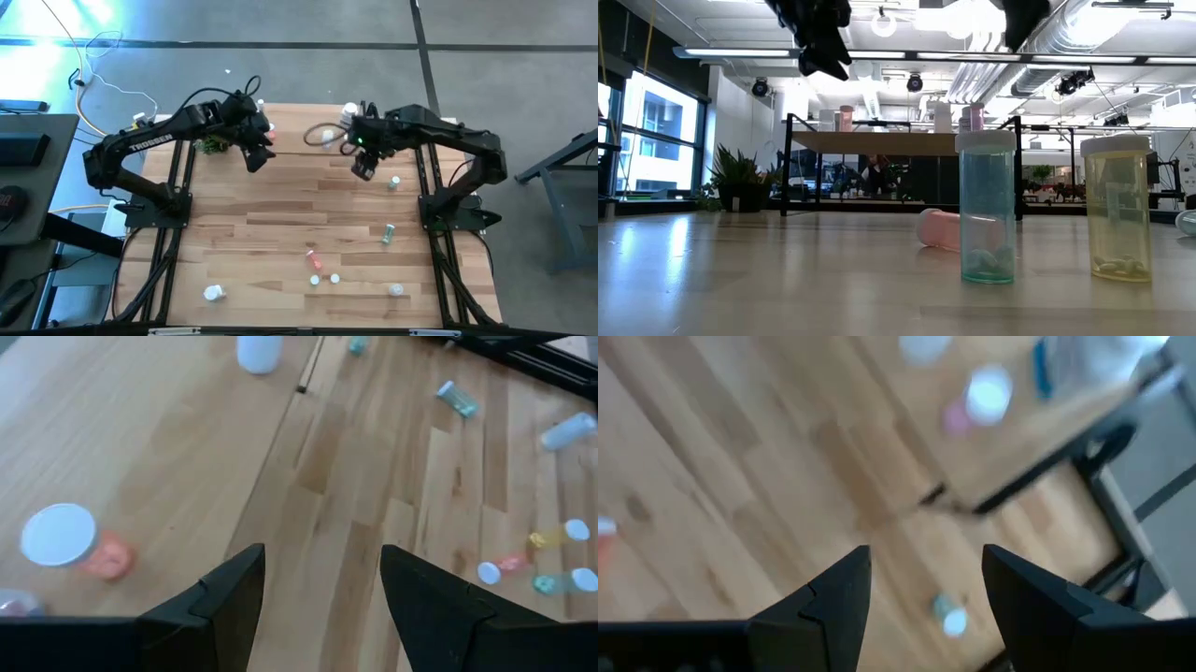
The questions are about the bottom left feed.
Q: wrist cam: the white bottle at (259, 351) above or below the jaws' center line, how far
In cm, please.
A: up 8.9
Q: how far sideways is the white cap at (69, 537) from the tool tip
In cm, please.
A: left 10.5
Q: If we only count the gripper's forward direction, how far is the white cap at (69, 537) from the fingertips in cm?
A: 1.3
Q: What lateral offset separates the white bottle at (259, 351) from the gripper's fingertips in cm?
A: left 4.3
Q: Is the gripper going to be short of the white bottle at (259, 351) even after moving 6.6 cm in the direction it points? Yes or no?
A: yes
